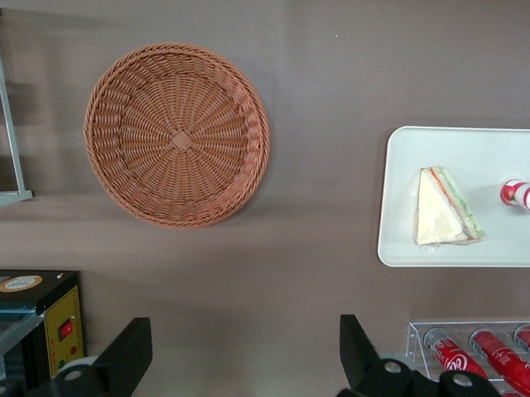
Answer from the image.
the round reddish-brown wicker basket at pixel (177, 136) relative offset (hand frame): 14.1 cm left / 10.0 cm up / 41.4 cm forward
